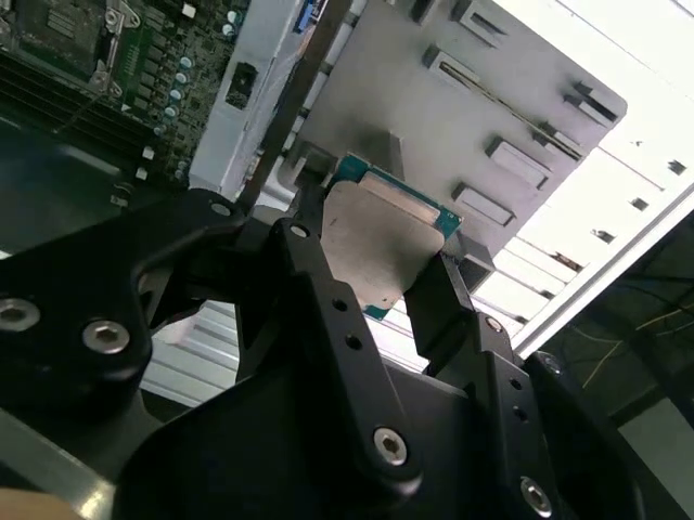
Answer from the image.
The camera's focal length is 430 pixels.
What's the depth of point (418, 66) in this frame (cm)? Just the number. 32.8
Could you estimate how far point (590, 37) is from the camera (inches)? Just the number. 12.5
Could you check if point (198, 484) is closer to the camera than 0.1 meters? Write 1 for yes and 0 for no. 1
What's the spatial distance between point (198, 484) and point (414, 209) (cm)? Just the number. 10.7
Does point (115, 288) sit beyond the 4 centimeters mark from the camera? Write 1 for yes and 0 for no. 1
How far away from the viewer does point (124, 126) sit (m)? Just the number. 0.350
